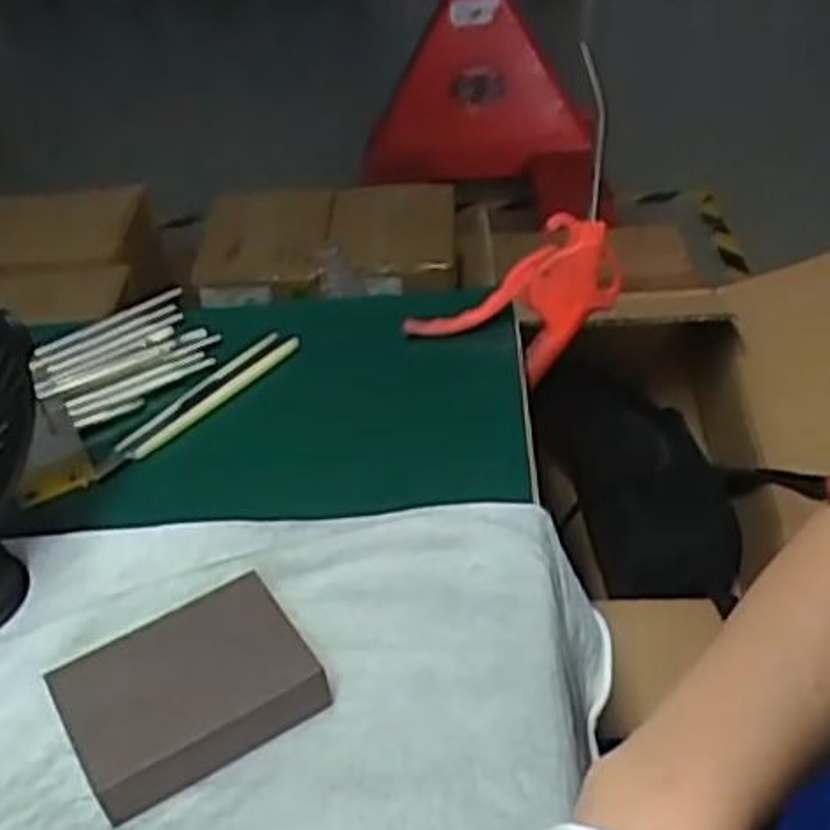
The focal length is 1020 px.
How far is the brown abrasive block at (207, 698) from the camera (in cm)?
42.0
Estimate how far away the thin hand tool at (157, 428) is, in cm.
57.0
